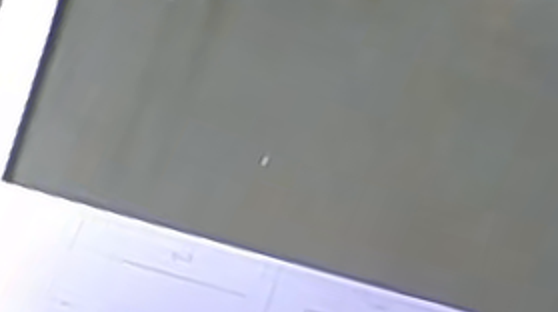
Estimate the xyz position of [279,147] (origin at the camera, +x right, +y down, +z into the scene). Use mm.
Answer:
(0, -4, 577)

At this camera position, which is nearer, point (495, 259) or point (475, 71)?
point (495, 259)

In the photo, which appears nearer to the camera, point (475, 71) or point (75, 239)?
point (75, 239)

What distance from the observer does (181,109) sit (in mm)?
589

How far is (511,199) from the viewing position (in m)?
0.56

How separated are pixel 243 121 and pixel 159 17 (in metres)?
0.08

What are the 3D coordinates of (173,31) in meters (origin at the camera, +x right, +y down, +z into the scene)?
(-0.053, -0.063, 0.614)

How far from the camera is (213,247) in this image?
21.26 inches

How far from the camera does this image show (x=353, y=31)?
0.61 m

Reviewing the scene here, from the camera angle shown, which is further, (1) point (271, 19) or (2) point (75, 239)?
(1) point (271, 19)

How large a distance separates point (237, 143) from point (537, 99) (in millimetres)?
148

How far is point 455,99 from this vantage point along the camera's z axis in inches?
23.17

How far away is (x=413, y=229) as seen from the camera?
546mm

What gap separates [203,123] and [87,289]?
0.10m

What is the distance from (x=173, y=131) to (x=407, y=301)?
0.455ft

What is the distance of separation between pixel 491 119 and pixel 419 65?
4.5cm

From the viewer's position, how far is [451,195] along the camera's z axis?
1.839ft

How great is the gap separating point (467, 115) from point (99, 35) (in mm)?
186

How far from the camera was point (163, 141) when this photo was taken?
22.66 inches

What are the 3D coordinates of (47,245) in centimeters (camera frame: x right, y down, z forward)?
(-10.3, 3.9, 54.5)

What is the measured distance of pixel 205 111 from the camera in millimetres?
587
